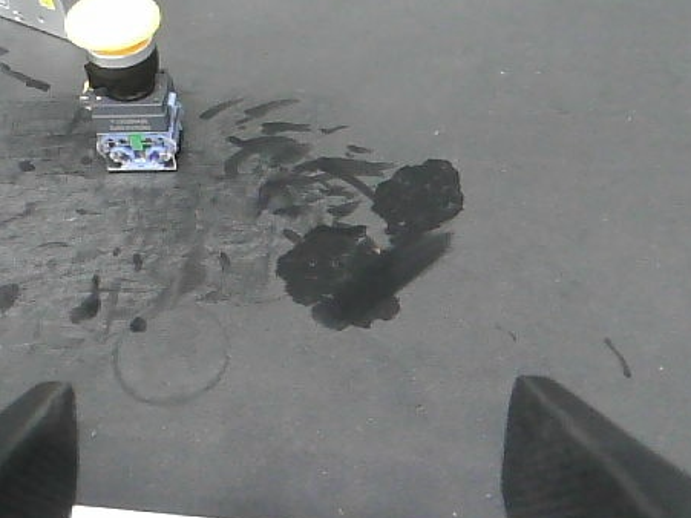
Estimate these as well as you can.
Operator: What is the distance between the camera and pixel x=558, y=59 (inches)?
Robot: about 16.3 inches
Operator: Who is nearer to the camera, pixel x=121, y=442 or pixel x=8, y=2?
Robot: pixel x=121, y=442
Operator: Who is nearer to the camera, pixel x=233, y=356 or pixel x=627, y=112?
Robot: pixel x=233, y=356
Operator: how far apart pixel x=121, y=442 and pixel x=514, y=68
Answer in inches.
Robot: about 10.8 inches
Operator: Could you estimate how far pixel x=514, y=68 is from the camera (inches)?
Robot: about 16.1 inches
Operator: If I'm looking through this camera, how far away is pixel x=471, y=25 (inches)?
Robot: about 17.1 inches
